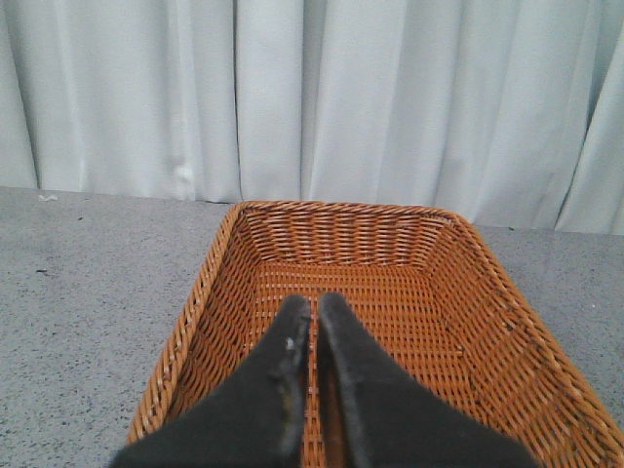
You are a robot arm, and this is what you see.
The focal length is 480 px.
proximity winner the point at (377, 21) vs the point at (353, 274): the point at (353, 274)
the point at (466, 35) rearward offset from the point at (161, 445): 53.9 cm
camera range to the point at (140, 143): 63.5 cm
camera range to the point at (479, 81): 60.3 cm
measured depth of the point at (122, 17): 57.0 cm
